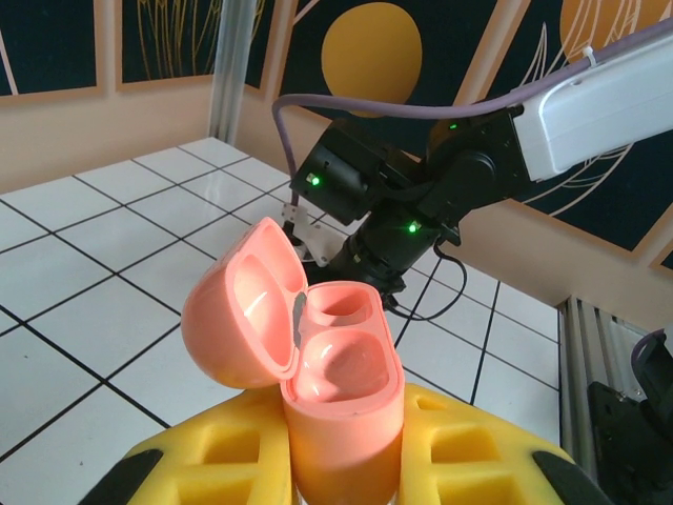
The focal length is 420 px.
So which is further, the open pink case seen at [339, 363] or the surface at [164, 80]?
the surface at [164, 80]

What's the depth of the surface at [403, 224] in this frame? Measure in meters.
0.325 metres

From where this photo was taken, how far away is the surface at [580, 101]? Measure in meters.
0.258 metres

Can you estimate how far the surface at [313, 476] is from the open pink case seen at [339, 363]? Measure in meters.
0.020 metres

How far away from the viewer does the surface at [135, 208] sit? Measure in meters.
0.557 metres

